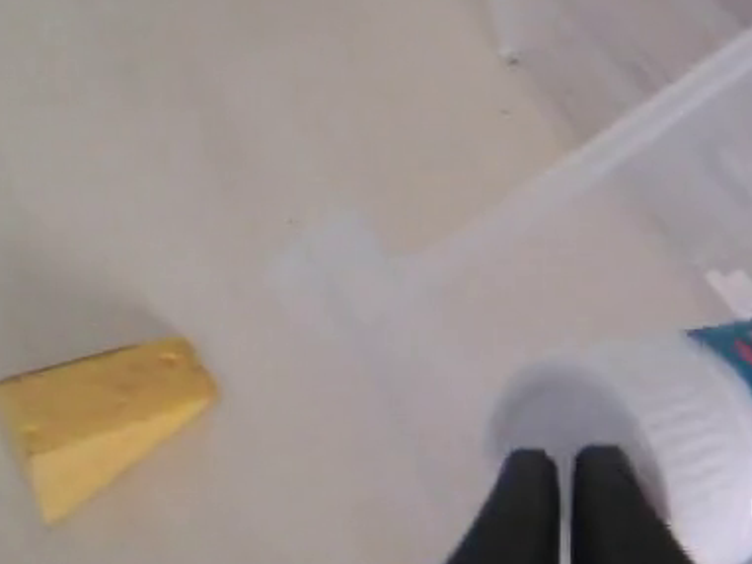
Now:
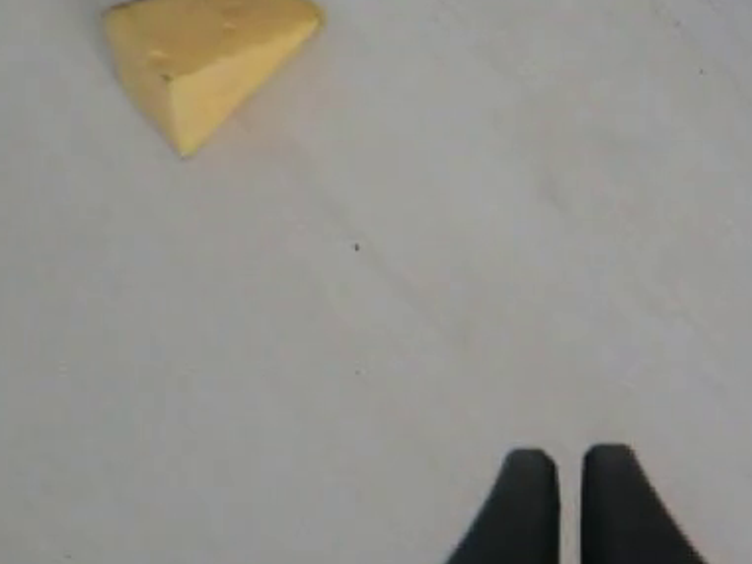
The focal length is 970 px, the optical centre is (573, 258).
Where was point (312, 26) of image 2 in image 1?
[203, 403]
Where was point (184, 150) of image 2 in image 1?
[47, 521]
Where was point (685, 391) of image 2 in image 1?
out of view
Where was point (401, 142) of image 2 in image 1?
[265, 527]
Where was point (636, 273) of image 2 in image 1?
out of view
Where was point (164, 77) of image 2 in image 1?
[28, 452]
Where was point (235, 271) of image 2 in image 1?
out of view
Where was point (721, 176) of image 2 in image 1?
out of view
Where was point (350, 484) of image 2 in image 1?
out of view
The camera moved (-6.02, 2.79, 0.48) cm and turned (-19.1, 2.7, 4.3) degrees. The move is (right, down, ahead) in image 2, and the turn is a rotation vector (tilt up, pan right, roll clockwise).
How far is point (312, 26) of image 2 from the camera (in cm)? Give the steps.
In image 1: (203, 403)
Lens distortion: small
Corrected for the turn = (203, 403) rotated by (19.1, -2.7, -4.3) degrees = (149, 106)
Disparity in x = 149 - 312 = -163 px
Pixels from centre = 149 - 573 = -424 px
Depth = (focal length * move right - pixels from centre * move ahead) / disparity = (970 * (-6.02) - (-424) * 0.48) / (-163) = (-5839.4 - (-203.52)) / (-163) = -5635.88 / (-163) = 34.6 cm
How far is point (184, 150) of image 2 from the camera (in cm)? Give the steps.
In image 1: (47, 521)
Lens distortion: small
Corrected for the turn = (47, 521) rotated by (19.1, -2.7, -4.3) degrees = (18, 234)
Disparity in x = 18 - 184 = -166 px
Pixels from centre = 18 - 573 = -555 px
Depth = (focal length * move right - pixels from centre * move ahead) / disparity = (970 * (-6.02) - (-555) * 0.48) / (-166) = (-5839.4 - (-266.4)) / (-166) = -5573 / (-166) = 33.6 cm
